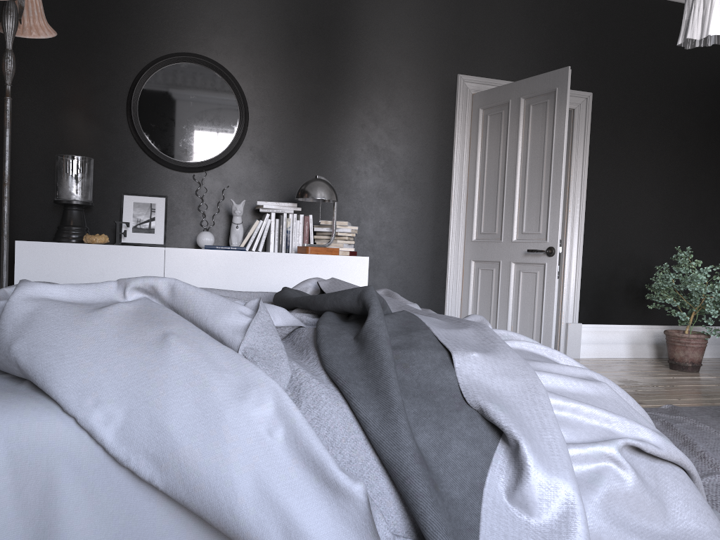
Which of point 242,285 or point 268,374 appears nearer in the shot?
point 268,374

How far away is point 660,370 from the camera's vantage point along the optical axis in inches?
218

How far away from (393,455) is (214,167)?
412 centimetres

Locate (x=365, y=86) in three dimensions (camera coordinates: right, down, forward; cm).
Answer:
(5, -167, 530)

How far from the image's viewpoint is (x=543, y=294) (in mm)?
4856

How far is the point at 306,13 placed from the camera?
16.8 feet

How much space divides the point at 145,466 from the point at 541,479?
2.56ft

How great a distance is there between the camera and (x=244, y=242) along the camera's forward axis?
4.72m

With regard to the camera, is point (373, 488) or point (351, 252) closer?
point (373, 488)

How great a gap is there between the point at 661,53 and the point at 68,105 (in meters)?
5.42

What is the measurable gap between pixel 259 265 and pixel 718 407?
324cm

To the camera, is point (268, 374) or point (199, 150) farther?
point (199, 150)

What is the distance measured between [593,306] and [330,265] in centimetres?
290

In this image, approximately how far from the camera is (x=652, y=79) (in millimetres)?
6103

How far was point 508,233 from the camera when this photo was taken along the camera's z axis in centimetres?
516

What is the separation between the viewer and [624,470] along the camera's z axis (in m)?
1.34

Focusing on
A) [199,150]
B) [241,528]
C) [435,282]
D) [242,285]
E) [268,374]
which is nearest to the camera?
[241,528]

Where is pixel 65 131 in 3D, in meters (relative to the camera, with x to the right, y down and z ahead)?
(-2.20, -1.13, 4.67)

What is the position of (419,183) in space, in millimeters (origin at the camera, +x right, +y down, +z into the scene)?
(523, -874, 5484)

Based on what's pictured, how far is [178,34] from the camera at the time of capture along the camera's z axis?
191 inches

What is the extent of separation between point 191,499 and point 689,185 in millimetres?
6429

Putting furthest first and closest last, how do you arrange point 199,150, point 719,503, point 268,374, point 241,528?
point 199,150
point 719,503
point 268,374
point 241,528

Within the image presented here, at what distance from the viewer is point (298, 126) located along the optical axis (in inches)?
203
